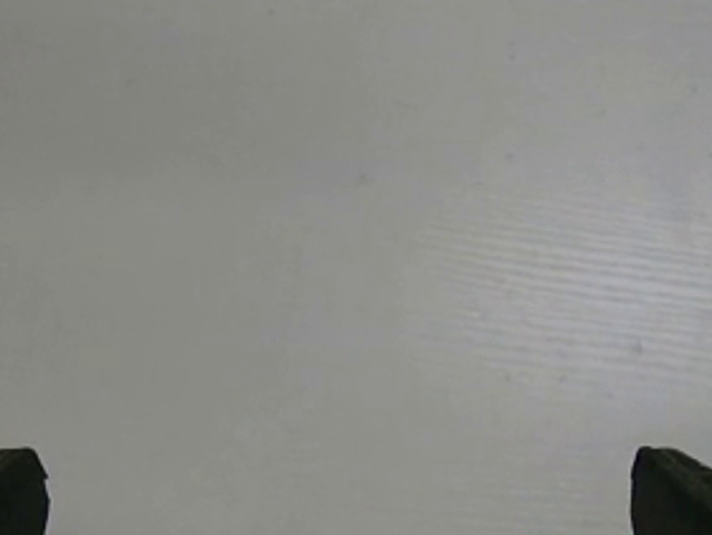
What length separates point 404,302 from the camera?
402 millimetres

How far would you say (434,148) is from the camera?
1.348 feet

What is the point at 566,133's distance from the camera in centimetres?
41.4

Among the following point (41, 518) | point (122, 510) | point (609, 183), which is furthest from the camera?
point (609, 183)

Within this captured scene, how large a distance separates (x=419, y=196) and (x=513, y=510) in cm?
13.3

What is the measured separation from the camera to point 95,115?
16.05 inches

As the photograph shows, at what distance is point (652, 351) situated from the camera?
0.403 m

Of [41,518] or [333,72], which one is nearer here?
[41,518]

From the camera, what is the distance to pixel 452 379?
398 millimetres

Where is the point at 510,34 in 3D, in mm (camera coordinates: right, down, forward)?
(64, -95, 419)

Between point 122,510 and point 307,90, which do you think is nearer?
point 122,510

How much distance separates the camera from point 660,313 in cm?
40.5

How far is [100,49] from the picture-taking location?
41.1cm

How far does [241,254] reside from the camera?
402 millimetres

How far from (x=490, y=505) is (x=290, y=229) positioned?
5.40 inches

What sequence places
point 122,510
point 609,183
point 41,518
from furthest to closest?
point 609,183 > point 122,510 > point 41,518

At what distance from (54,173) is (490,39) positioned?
186mm

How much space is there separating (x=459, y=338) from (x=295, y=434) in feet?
0.252

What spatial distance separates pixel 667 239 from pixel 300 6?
179mm

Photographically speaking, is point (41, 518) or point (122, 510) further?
point (122, 510)

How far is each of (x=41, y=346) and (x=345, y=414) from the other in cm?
12.4

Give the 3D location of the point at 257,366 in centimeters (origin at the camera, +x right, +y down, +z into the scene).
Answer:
(-3.9, 4.0, 39.6)

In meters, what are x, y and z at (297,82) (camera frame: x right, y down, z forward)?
(-0.024, -0.074, 0.413)
